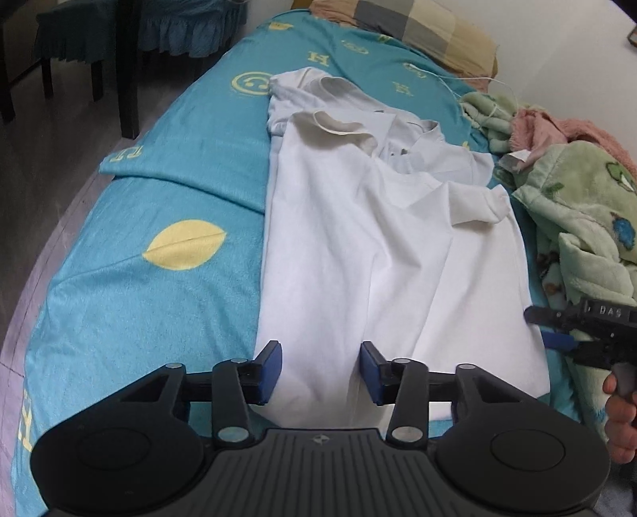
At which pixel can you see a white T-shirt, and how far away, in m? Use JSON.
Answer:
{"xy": [358, 247], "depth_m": 0.189}

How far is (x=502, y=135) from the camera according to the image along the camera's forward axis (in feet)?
1.884

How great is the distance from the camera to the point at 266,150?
284 mm

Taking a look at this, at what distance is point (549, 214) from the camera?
382 millimetres

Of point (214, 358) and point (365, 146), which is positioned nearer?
point (214, 358)

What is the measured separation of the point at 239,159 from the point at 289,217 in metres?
0.109

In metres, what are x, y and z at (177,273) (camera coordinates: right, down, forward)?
(-0.102, -0.004, 0.194)

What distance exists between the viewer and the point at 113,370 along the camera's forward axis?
0.153 metres

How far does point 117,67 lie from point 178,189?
684mm

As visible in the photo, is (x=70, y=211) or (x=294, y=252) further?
(x=70, y=211)

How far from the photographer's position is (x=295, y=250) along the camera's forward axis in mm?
196

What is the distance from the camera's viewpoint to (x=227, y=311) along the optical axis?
0.195m

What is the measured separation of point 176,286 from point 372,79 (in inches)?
21.03

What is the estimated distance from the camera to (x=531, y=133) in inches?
19.71

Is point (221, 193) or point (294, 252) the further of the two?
point (221, 193)

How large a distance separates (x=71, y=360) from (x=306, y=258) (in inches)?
7.21

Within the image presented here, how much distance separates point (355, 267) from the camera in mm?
182

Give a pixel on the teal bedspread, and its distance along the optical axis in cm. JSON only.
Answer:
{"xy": [139, 278], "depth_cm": 18.4}

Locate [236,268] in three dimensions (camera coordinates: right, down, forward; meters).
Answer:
(-0.062, -0.007, 0.211)

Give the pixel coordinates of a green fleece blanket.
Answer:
(577, 207)

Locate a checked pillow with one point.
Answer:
(418, 28)
